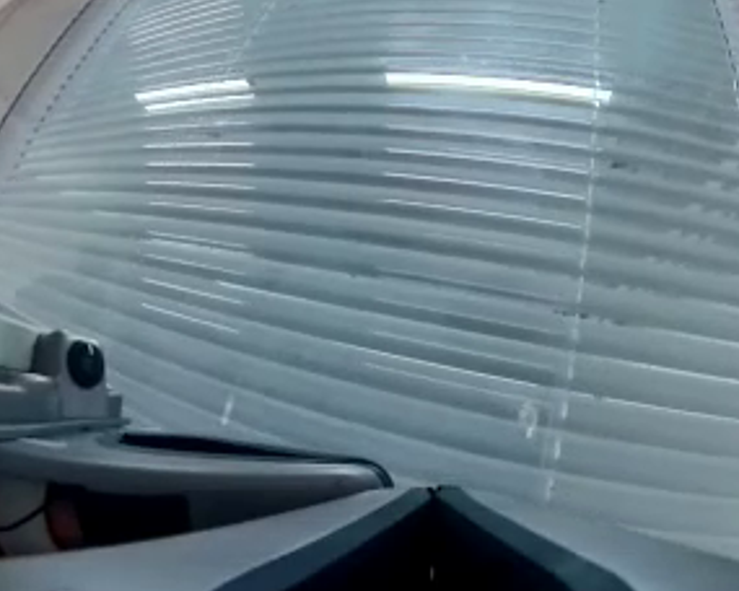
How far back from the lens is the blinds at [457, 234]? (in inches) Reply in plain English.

Depth: 10.6 in.

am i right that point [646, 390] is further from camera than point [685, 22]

Nope

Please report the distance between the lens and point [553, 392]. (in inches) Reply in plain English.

I'd estimate 8.6 in.

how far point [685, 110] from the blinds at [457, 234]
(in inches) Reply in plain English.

Looks like 8.9 in.

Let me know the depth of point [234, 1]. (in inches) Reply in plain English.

Looks like 18.4 in.

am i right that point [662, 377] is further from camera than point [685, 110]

Nope

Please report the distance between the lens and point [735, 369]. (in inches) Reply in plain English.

7.2 in from the camera.

